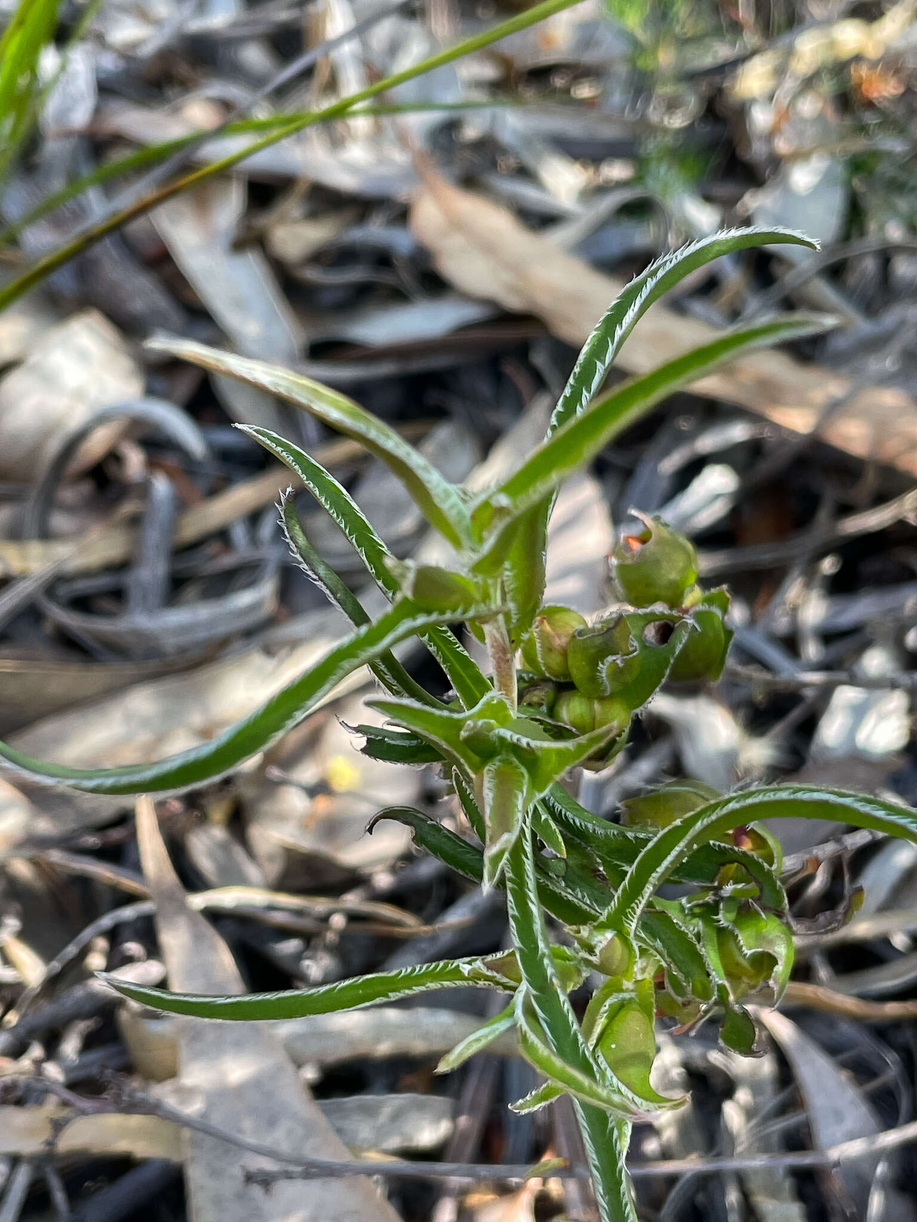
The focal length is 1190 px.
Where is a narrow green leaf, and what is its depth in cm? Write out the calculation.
Location: (318, 995)
Opposite edges: (105, 980), (508, 984)
Apparent size = √((508 - 105)² + (984 - 980)²) = 403 px
Actual size ≈ 2.8 cm
Distance from the camera = focal length · actual size / apparent size = 1190 · 2.8 / 403 = 8.3 cm
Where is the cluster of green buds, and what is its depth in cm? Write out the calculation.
Location: (722, 922)
Opposite edges: (692, 780), (744, 1054)
Apparent size = √((744 - 692)² + (1054 - 780)²) = 279 px
Actual size ≈ 2.0 cm
Distance from the camera = focal length · actual size / apparent size = 1190 · 2.0 / 279 = 8.5 cm
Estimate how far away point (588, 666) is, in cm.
8.3
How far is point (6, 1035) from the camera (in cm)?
12.1
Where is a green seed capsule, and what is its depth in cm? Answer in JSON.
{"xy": [654, 565], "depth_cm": 9.3}
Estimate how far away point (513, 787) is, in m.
0.072
